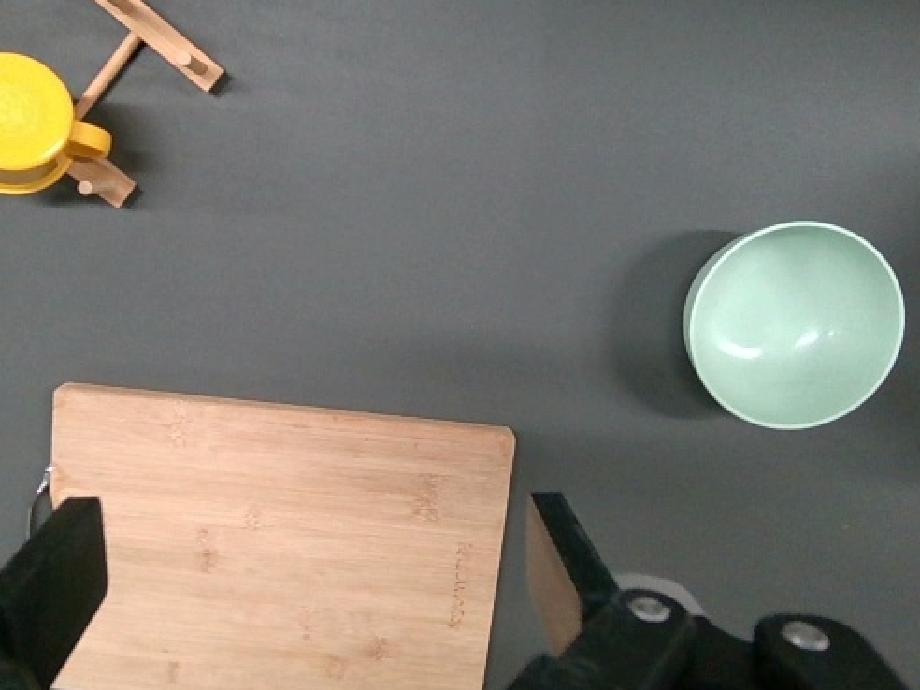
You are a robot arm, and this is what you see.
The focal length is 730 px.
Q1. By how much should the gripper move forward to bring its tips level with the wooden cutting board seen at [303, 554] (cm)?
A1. 34.8 centimeters ahead.

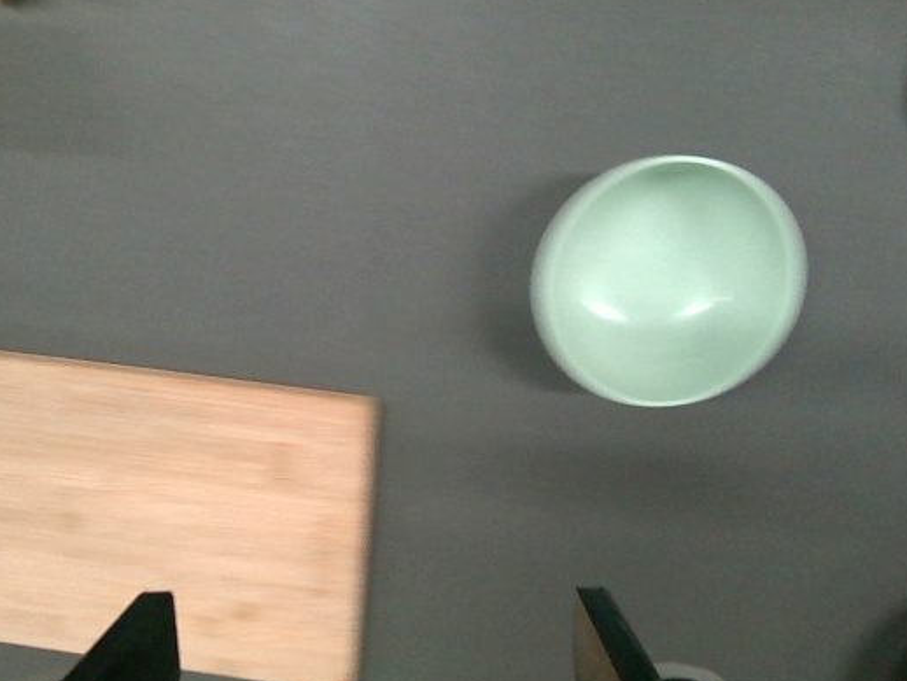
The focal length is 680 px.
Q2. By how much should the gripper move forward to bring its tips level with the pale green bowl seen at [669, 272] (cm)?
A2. 24.7 centimeters ahead.

